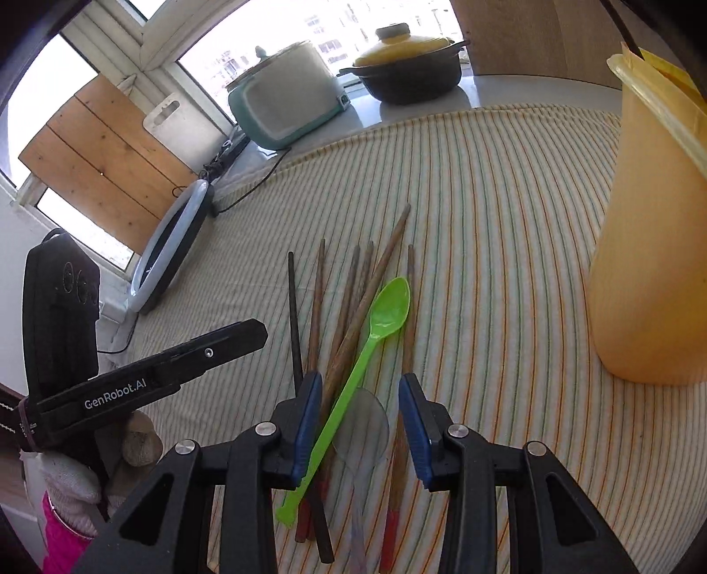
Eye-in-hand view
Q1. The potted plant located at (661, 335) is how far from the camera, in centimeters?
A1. I can't find the potted plant in this picture.

Q2. Distance from the green spoon located at (353, 379) to point (393, 413), in centimeters?
A2. 3.1cm

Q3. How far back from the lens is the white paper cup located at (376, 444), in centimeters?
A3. I can't spot any white paper cup.

